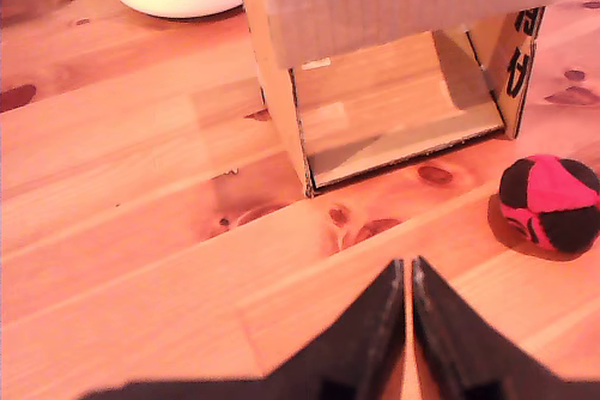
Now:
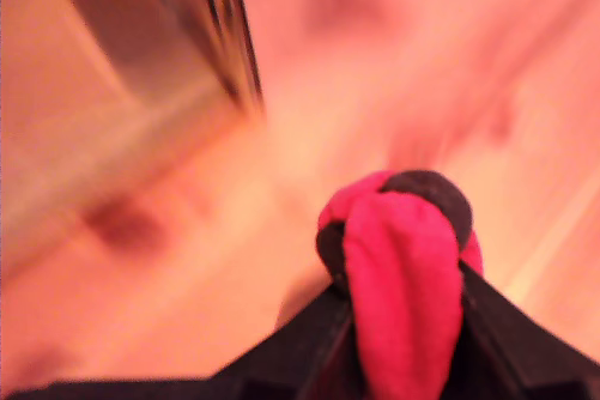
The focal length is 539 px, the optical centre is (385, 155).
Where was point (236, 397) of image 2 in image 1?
on the gripper
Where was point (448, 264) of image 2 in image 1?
moved
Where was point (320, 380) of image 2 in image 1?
on the gripper
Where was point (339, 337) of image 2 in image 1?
on the gripper
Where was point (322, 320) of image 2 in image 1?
on the gripper
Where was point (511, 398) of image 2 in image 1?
on the gripper
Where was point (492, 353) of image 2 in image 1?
on the gripper
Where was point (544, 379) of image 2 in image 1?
on the gripper
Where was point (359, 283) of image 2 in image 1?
moved
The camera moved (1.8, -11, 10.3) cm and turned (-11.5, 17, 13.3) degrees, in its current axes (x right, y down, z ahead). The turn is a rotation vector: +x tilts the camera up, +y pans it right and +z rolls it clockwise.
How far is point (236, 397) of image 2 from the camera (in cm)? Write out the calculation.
Match in image 1: it moves with the camera, so can't triangulate
Depth: about 5.5 cm
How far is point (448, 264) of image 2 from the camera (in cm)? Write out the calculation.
Match in image 1: it moved, so can't triangulate
Depth: about 9.2 cm
